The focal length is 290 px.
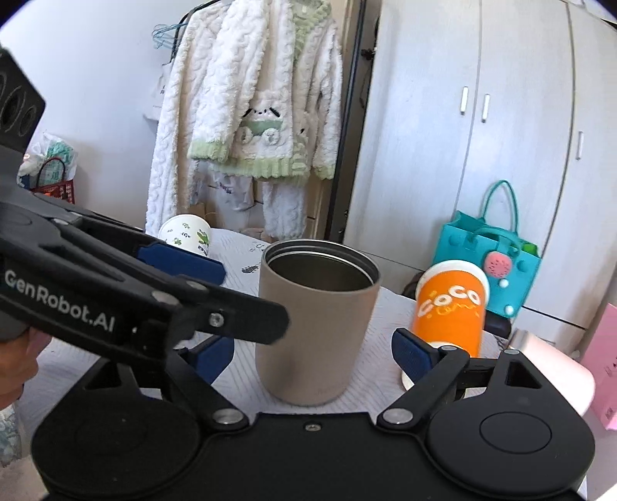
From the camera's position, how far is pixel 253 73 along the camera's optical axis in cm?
57.9

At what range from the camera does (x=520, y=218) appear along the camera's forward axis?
2.385ft

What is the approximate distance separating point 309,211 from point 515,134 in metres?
0.837

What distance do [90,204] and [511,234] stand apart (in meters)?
1.607

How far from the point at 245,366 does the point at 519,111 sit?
984 mm

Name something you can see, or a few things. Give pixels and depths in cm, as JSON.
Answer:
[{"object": "orange paper cup", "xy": [449, 312], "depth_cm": 21.9}]

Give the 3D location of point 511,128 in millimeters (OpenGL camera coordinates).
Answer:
(621, 433, -649)

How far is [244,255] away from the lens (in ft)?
1.314

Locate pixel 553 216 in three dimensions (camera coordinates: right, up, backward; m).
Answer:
(0.778, 0.168, -0.666)

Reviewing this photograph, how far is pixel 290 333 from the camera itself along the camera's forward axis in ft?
0.522

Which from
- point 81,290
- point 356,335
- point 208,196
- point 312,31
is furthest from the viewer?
point 208,196

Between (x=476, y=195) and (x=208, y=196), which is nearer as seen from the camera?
(x=476, y=195)

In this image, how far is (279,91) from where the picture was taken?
64.5 cm

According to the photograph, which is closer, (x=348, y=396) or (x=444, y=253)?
(x=348, y=396)

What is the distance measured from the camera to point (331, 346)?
161mm

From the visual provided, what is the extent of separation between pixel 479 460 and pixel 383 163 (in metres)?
0.950

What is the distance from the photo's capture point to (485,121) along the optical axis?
0.682 meters

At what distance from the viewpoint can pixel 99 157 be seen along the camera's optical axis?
969 millimetres
